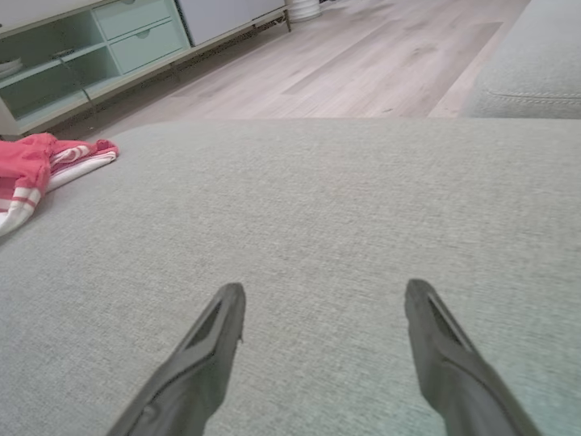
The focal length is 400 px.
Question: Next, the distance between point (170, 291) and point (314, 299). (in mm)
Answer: Approximately 81 millimeters

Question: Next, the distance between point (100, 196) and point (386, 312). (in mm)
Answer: Approximately 283 millimeters

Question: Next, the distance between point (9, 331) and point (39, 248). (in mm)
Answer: Approximately 87 millimeters

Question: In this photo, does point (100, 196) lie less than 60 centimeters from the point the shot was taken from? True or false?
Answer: True

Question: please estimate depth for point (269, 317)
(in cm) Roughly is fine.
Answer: Approximately 18 centimeters

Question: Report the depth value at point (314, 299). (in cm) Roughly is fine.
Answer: Approximately 18 centimeters

